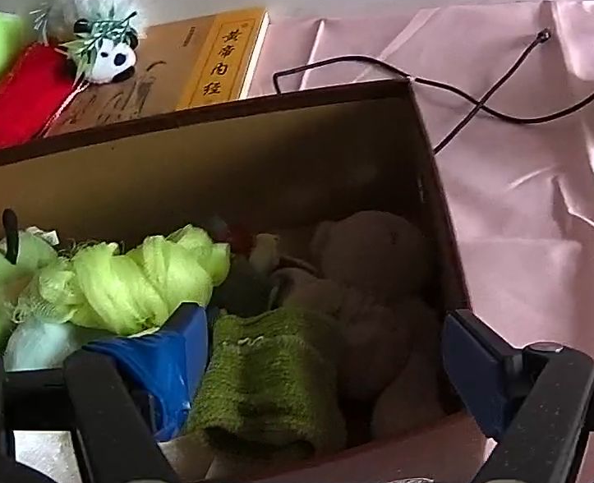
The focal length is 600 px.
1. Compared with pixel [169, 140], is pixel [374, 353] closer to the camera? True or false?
True
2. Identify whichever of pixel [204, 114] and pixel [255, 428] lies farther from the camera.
pixel [204, 114]
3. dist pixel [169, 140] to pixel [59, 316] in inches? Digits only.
5.1
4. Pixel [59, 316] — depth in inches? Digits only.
12.0
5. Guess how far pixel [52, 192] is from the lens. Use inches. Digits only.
15.6
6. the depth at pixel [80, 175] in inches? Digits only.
15.1
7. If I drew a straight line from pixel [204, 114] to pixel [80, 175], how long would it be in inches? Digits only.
3.9
